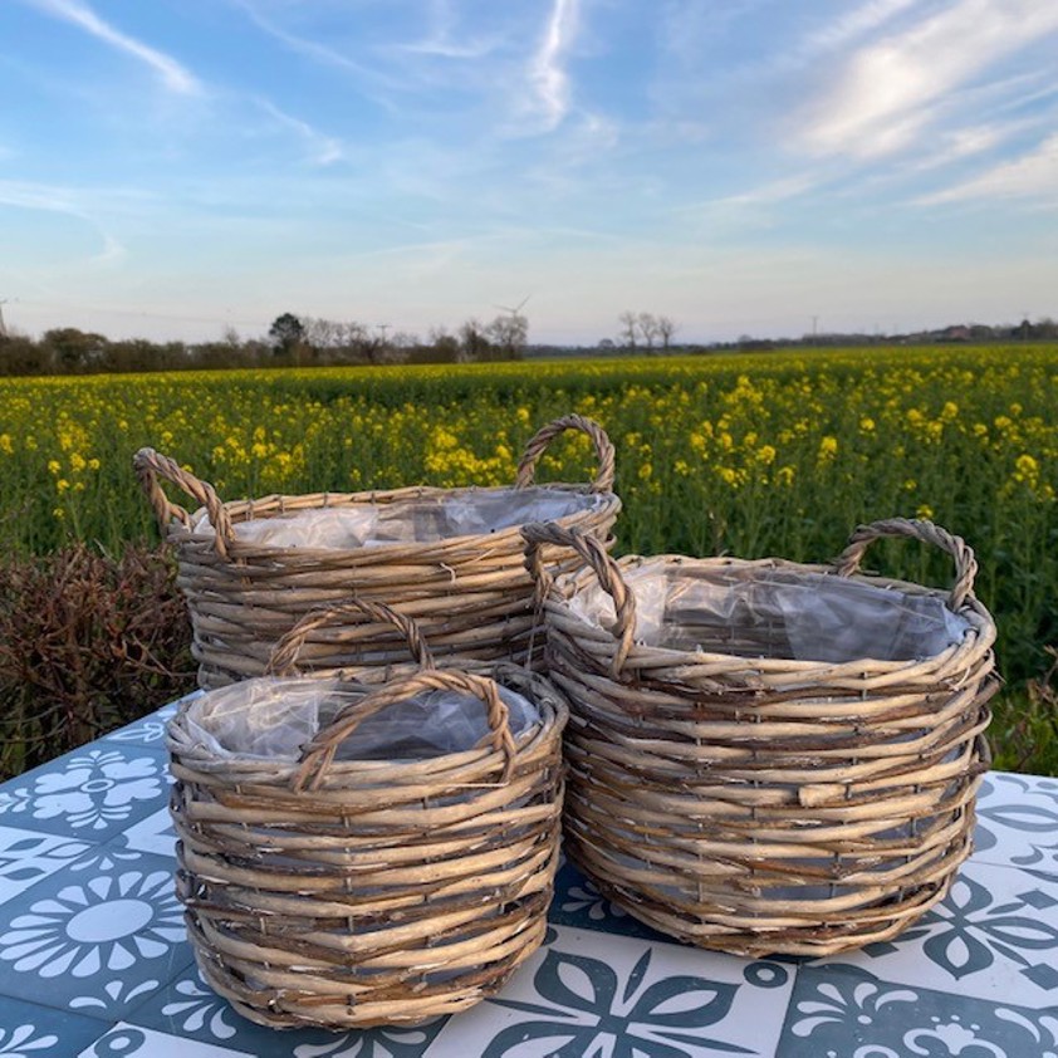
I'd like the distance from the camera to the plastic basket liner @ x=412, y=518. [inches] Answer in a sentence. From the viewpoint of this photo, the plastic basket liner @ x=412, y=518 is 63.2 in away.
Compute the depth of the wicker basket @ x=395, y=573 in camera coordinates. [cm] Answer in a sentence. In this image, the depth of the wicker basket @ x=395, y=573 is roughly 121.0 cm.
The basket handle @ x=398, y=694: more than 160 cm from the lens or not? No.
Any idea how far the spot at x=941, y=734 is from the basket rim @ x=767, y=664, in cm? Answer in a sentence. The vector from the spot at x=941, y=734 to the basket rim @ x=767, y=664 has a length of 14.3 cm.
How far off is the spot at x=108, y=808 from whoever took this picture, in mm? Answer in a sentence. Looking through the camera, the spot at x=108, y=808 is about 1375 mm away.
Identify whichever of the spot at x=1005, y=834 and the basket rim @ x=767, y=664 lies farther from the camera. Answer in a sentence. When the spot at x=1005, y=834 and the basket rim @ x=767, y=664 are compared by camera distance, the farther is the spot at x=1005, y=834.
